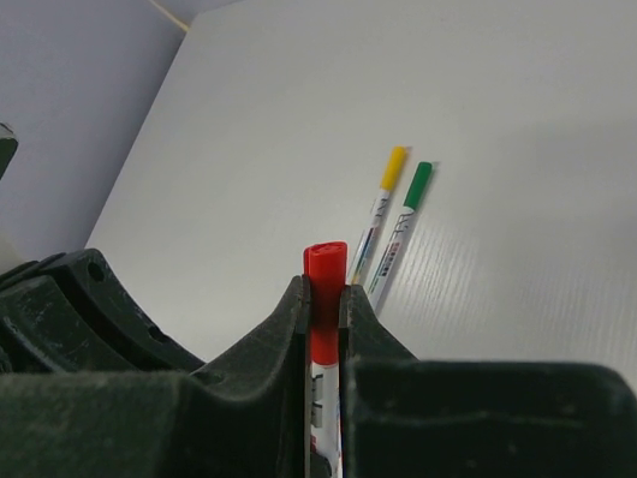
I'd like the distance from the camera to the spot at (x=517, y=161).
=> roughly 34.6 centimetres
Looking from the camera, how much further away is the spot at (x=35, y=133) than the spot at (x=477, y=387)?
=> roughly 68.4 centimetres
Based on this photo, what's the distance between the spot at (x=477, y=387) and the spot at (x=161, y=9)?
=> roughly 93.4 centimetres
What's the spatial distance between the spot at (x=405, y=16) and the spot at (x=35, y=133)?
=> roughly 56.3 centimetres
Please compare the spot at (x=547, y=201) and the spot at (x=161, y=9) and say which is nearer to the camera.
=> the spot at (x=547, y=201)
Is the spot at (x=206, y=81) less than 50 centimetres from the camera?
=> nope
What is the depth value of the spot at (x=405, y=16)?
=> roughly 48.3 centimetres
